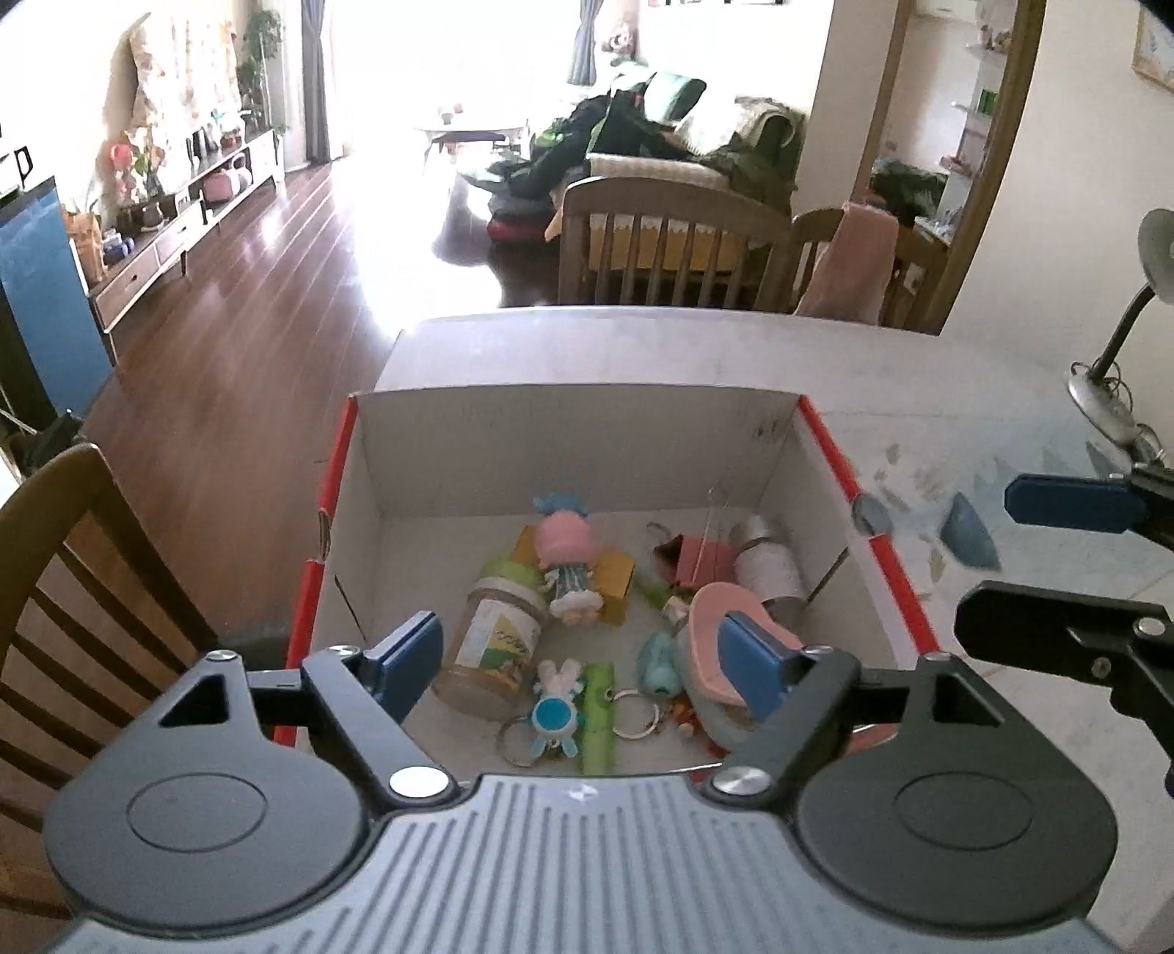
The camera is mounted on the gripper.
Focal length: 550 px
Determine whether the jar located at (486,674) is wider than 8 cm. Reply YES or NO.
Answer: NO
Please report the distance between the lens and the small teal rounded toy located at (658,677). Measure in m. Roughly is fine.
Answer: 0.28
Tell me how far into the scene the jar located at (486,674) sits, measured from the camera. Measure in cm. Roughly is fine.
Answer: 25
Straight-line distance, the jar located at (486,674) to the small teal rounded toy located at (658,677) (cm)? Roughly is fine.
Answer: 9
